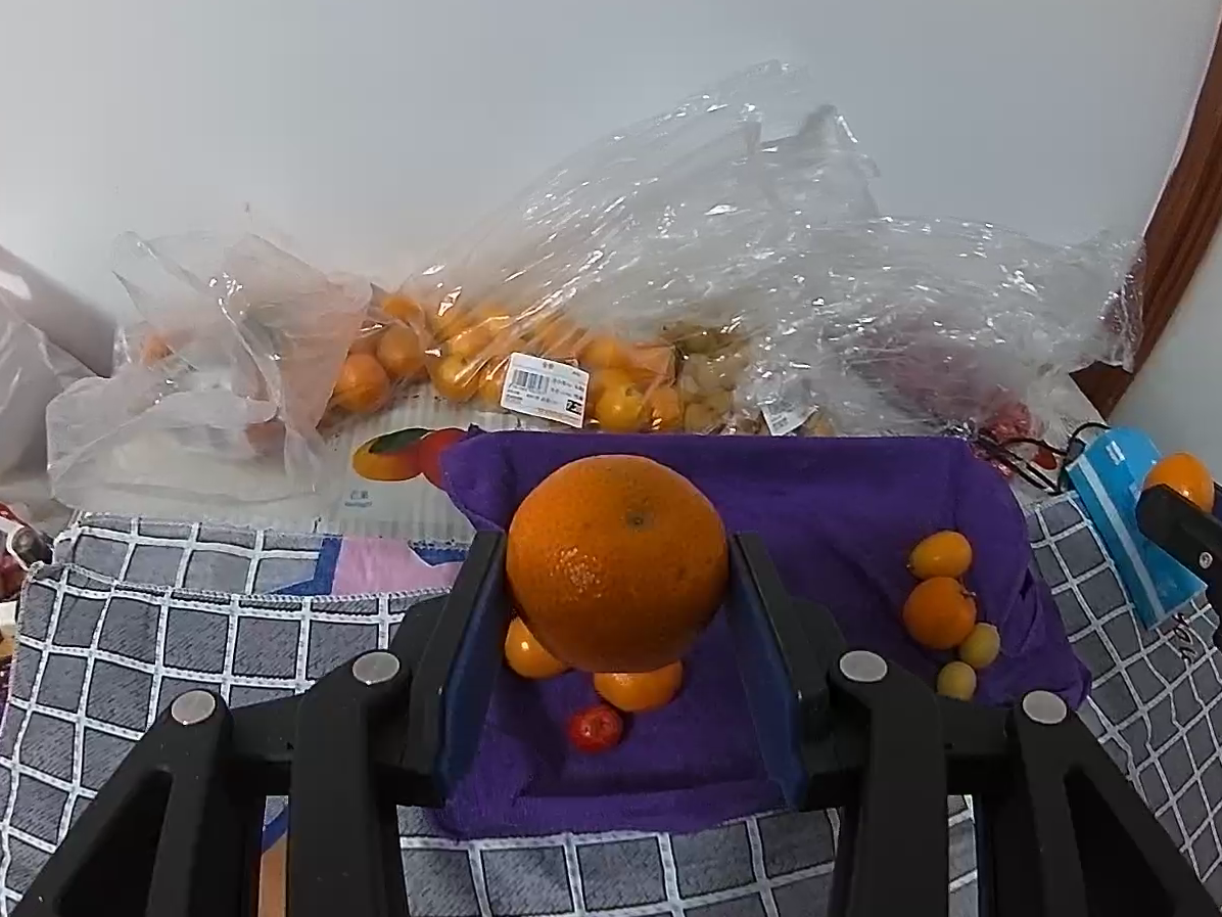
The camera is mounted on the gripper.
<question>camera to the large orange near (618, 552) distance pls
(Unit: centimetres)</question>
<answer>10.2</answer>
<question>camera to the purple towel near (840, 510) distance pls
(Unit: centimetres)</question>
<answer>38.4</answer>
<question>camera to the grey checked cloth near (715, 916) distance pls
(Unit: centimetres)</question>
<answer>20.2</answer>
